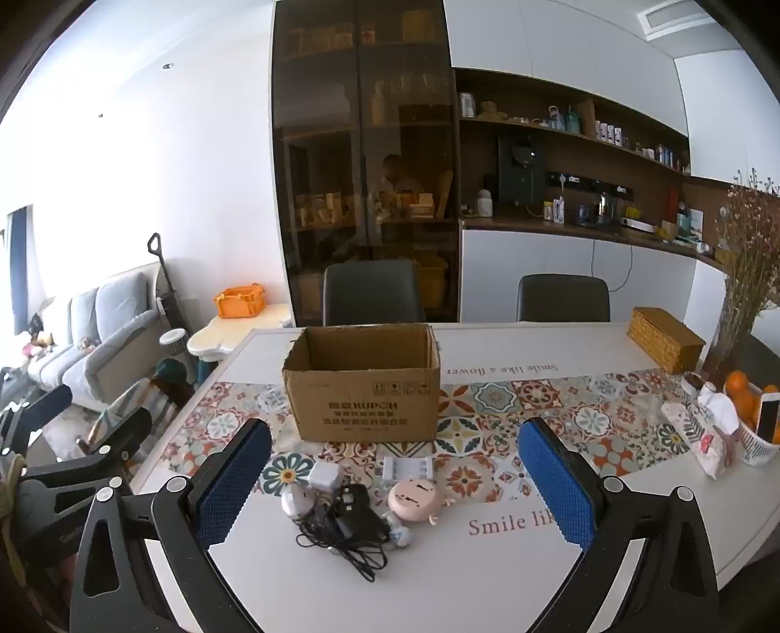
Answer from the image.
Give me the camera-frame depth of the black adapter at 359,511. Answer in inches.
Depth: 13.2 in.
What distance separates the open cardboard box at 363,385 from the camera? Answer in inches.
Approximately 16.5 in.
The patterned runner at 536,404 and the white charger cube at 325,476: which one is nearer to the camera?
The white charger cube sits closer.
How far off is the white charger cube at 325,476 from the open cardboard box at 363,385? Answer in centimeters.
Just about 14.6 cm.
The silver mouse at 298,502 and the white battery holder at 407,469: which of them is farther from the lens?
Looks like the white battery holder.
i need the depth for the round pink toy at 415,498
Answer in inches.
The round pink toy at 415,498 sits about 13.6 in away.
